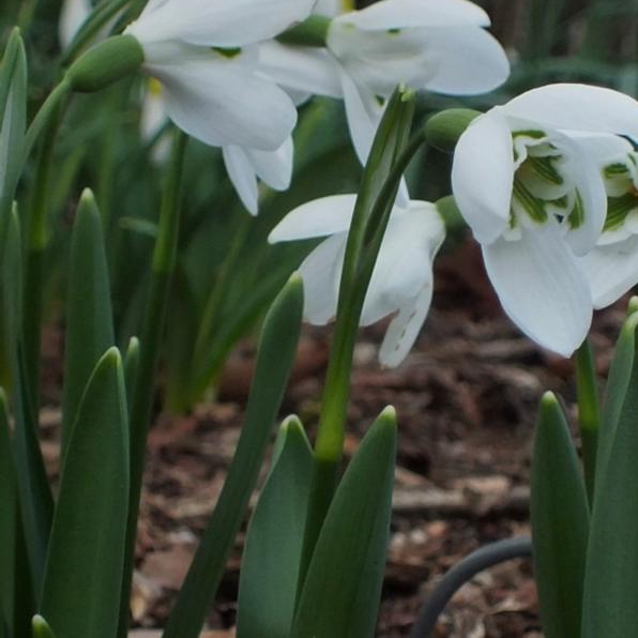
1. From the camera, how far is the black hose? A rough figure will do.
approximately 11 inches
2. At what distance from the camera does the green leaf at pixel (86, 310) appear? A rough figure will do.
approximately 11 inches
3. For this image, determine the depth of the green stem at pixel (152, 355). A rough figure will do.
approximately 11 inches
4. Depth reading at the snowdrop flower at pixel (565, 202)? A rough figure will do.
approximately 9 inches
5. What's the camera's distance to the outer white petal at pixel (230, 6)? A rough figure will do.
approximately 10 inches
